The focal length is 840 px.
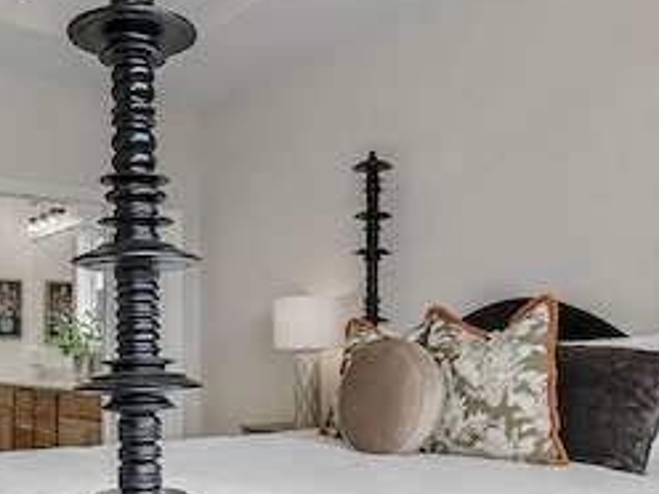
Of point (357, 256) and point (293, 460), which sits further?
point (357, 256)

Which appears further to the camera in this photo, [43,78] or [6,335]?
[6,335]

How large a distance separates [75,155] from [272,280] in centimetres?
132

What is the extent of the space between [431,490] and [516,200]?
1705 mm

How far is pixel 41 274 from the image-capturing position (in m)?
6.95

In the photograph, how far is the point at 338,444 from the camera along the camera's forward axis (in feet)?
9.68

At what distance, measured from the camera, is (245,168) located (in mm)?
4899

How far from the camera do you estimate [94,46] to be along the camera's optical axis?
123 cm

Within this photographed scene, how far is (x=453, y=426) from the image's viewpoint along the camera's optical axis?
2678 mm

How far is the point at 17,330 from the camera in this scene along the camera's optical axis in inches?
268

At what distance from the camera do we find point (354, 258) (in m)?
4.15

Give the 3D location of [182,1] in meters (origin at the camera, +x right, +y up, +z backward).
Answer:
(-0.73, 1.18, -4.11)

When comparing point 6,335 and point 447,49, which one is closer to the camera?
point 447,49

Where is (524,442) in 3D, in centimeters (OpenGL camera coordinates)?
(56, -57, -253)

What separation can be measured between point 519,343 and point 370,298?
1.30 meters

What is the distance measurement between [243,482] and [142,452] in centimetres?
96

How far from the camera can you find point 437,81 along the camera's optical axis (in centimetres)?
385

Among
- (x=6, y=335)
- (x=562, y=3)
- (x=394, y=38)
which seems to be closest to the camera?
(x=562, y=3)

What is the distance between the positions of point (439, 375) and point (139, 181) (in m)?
1.75

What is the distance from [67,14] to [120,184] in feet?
10.4

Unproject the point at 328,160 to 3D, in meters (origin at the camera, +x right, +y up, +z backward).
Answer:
(-0.03, 0.43, -4.36)

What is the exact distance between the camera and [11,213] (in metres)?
6.83

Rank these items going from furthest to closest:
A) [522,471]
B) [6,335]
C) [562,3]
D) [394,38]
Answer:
[6,335] → [394,38] → [562,3] → [522,471]
